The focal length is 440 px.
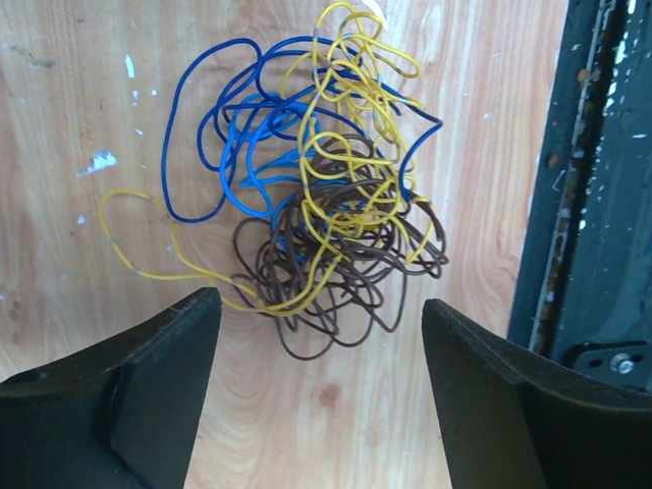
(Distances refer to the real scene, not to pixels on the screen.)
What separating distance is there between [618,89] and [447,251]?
134 mm

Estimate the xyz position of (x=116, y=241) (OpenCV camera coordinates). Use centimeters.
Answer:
(-9.7, -0.1, 20.2)

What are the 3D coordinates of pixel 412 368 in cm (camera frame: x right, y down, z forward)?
(5.2, 7.5, 26.8)

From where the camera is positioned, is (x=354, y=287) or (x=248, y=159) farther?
(x=354, y=287)

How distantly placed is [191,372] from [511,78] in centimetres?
21.1

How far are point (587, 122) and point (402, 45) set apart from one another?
0.128 metres

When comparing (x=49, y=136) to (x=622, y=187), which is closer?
(x=49, y=136)

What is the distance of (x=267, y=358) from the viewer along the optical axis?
0.787 ft

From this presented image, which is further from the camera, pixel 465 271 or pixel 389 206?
pixel 465 271

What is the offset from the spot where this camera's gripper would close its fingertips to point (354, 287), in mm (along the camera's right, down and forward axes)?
(17, 3, 88)

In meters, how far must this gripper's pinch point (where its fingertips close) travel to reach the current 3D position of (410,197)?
0.084

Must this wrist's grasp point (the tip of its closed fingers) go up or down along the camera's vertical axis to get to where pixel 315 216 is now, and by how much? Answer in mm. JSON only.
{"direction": "up", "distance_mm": 32}

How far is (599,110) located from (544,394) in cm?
24.3

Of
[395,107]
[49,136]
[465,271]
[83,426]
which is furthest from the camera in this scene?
[465,271]

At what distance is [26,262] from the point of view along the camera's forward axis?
19.5 centimetres

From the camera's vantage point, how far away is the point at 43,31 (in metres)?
0.172

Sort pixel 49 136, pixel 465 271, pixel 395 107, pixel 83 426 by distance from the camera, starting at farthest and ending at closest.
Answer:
1. pixel 465 271
2. pixel 395 107
3. pixel 49 136
4. pixel 83 426

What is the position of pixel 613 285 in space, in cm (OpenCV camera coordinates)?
(18.9, 2.7, 28.7)

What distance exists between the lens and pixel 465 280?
0.258 metres

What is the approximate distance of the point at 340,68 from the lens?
0.651ft

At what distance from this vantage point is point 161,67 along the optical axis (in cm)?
18.6

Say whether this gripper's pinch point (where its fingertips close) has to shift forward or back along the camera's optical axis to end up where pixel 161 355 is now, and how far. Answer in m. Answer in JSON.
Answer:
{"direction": "back", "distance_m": 0.053}

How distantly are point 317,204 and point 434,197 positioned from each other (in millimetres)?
77

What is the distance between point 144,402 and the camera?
0.087 meters

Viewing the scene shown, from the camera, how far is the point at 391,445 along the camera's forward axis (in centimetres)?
28.2

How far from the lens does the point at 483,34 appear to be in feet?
0.715

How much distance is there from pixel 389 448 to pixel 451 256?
5.22 inches
